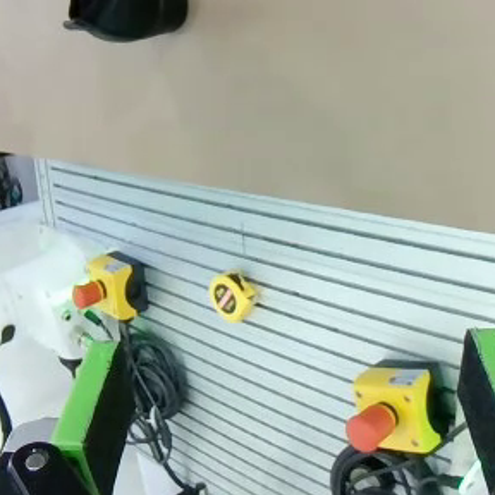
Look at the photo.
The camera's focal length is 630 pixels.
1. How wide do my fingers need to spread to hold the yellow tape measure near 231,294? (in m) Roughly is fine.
0.06
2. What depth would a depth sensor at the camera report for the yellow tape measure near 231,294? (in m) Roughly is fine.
0.75
